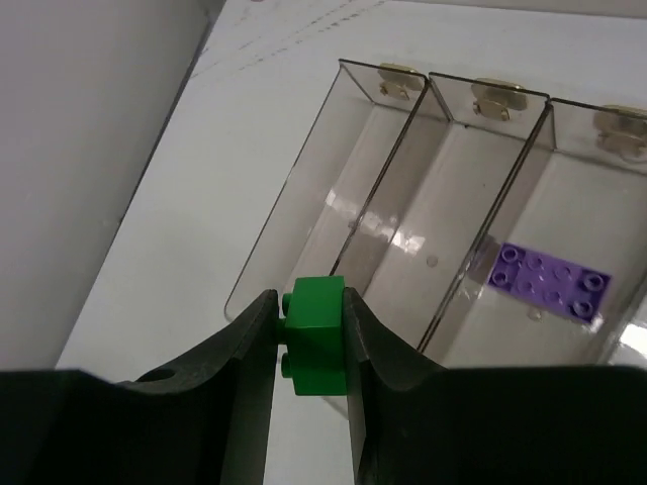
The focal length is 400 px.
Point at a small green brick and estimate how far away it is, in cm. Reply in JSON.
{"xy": [313, 333], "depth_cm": 12.4}
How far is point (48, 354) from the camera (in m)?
0.565
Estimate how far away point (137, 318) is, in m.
0.471
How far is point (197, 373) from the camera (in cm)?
7.4
